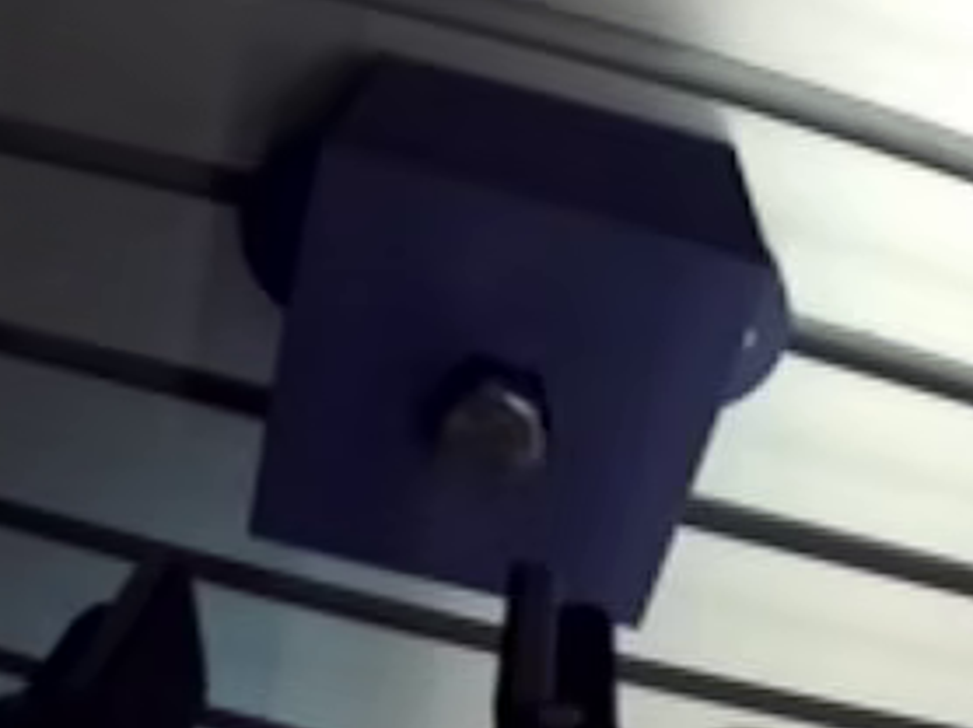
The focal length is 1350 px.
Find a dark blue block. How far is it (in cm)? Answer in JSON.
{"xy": [533, 250], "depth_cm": 21.2}
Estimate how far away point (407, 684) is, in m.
0.346
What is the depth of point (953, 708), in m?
0.349
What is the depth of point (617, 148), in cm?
24.7
